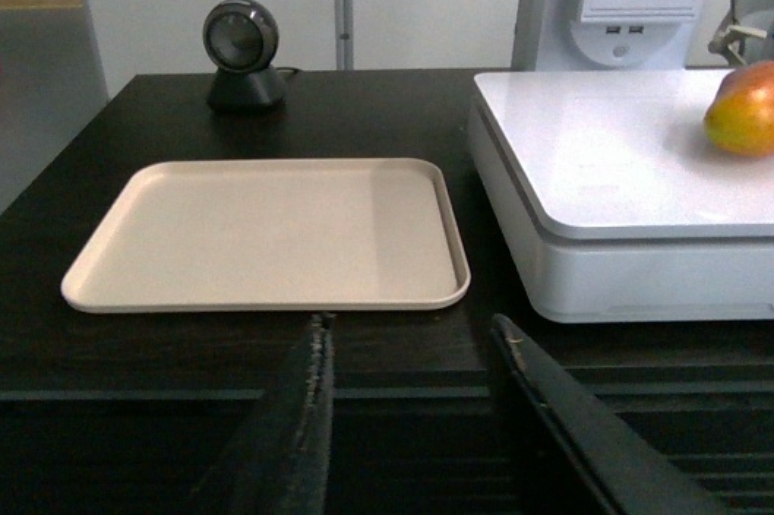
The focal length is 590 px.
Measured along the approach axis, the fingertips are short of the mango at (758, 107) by 11.6 in.
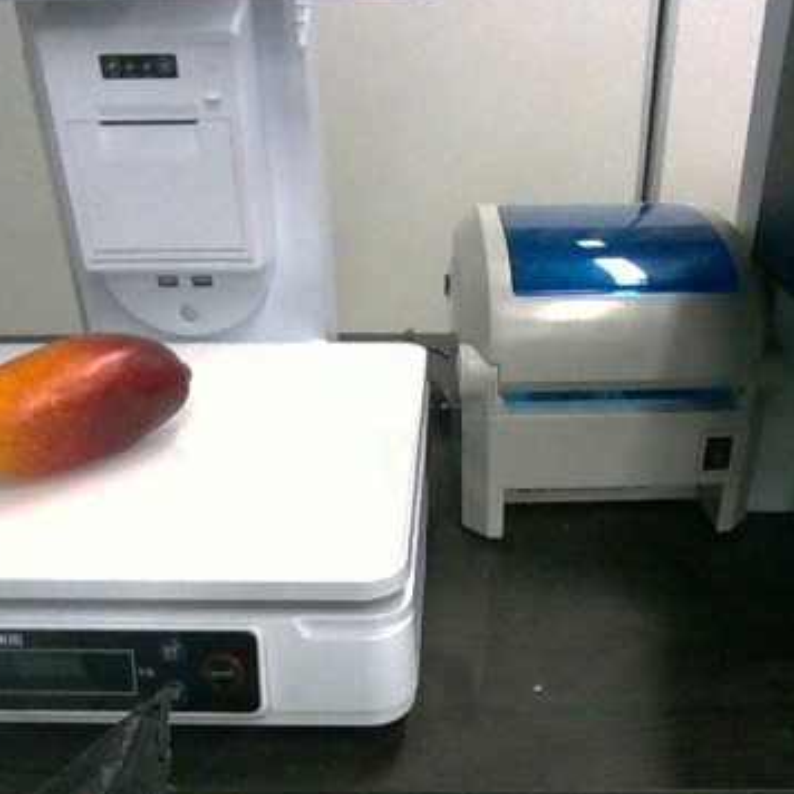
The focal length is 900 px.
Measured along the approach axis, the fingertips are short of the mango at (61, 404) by 11.8 in.
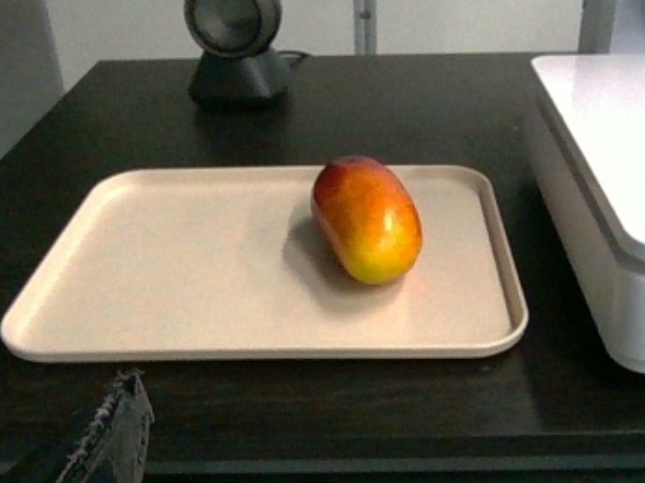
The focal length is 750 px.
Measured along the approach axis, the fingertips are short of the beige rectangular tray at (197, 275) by 13.0 in.
